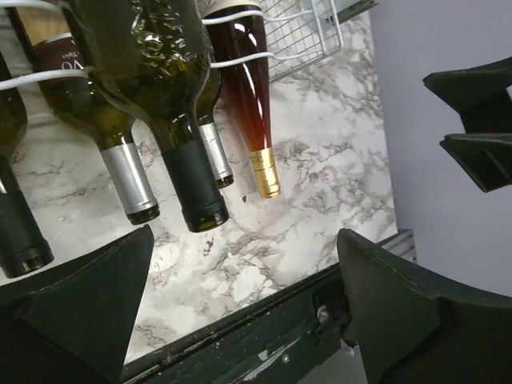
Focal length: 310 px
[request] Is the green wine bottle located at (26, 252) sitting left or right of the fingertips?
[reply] left
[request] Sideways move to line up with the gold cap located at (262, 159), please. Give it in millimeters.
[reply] right by 11 mm
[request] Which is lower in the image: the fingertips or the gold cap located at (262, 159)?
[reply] the fingertips
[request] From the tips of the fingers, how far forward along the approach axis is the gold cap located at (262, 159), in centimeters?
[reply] 20.3 cm
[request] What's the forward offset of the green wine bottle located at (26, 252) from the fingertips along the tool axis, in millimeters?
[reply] 24 mm
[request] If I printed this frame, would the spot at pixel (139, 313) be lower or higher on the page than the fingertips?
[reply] lower
